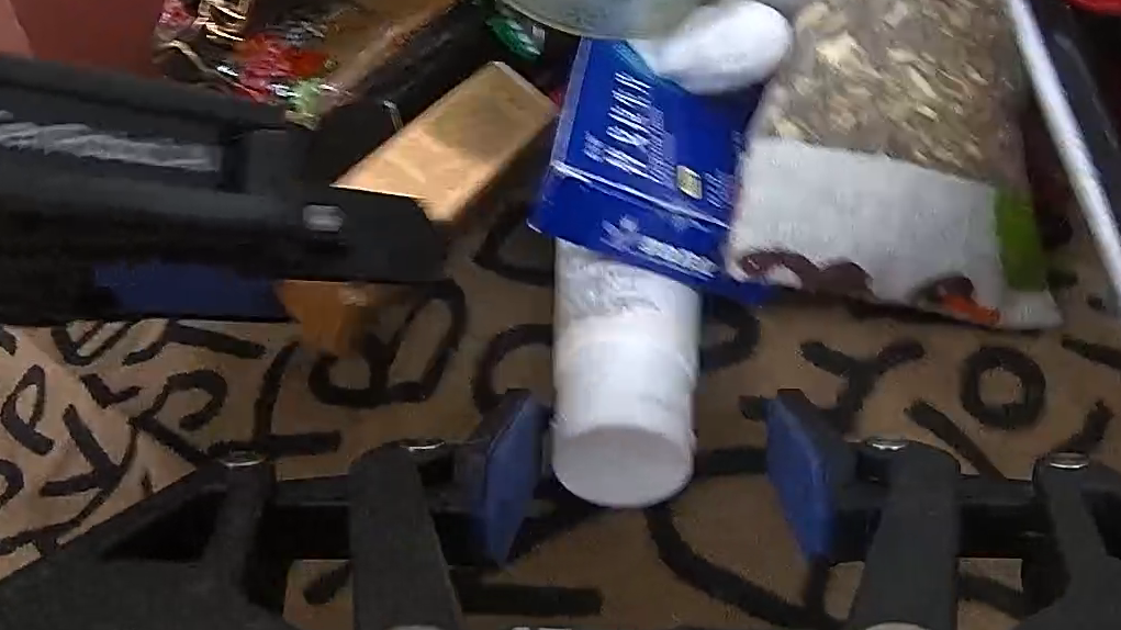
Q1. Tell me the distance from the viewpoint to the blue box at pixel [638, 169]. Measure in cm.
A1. 19.7 cm

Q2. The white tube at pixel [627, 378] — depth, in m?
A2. 0.142 m

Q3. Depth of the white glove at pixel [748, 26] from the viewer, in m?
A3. 0.212 m

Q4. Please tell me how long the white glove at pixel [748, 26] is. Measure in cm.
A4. 3.9 cm

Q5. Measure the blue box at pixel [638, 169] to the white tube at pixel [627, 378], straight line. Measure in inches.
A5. 2.6 in

